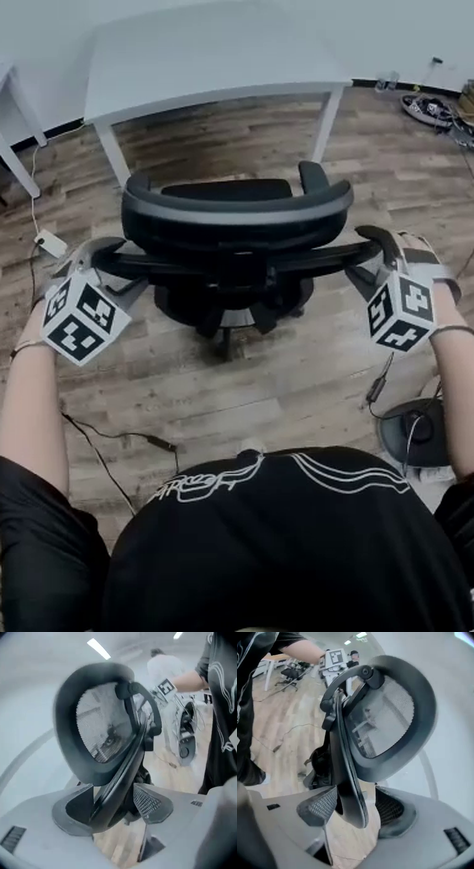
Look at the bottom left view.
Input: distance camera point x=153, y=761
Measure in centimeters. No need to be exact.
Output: roughly 127 centimeters
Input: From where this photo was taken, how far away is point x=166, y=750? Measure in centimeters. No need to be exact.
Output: roughly 130 centimeters
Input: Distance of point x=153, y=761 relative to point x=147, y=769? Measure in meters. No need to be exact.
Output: roughly 0.20 meters
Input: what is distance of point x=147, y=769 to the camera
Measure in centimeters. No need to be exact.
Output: roughly 121 centimeters
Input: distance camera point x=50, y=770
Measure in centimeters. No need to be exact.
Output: roughly 106 centimeters
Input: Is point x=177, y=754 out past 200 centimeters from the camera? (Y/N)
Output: N
